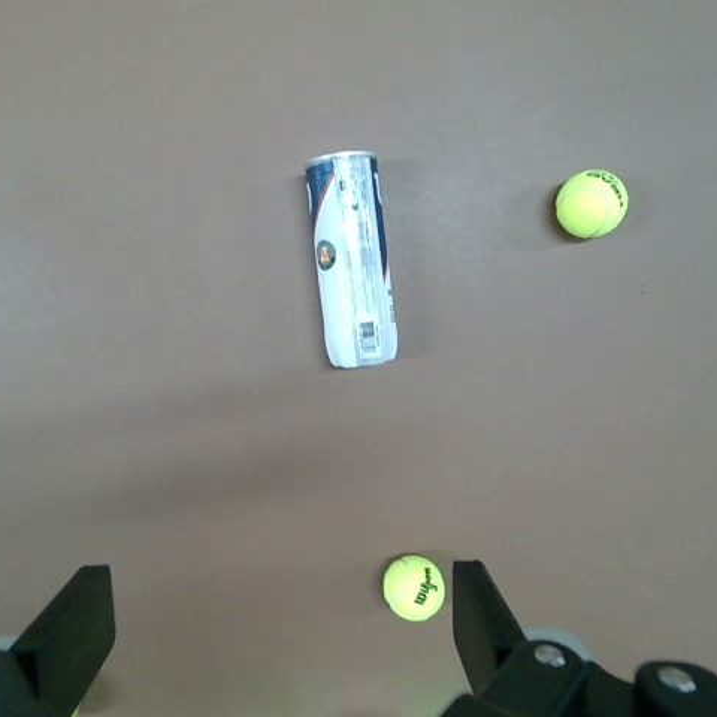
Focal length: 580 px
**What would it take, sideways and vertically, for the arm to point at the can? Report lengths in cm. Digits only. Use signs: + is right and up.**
(4.3, 12.3)

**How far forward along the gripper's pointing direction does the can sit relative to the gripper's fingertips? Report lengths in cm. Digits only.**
41.9

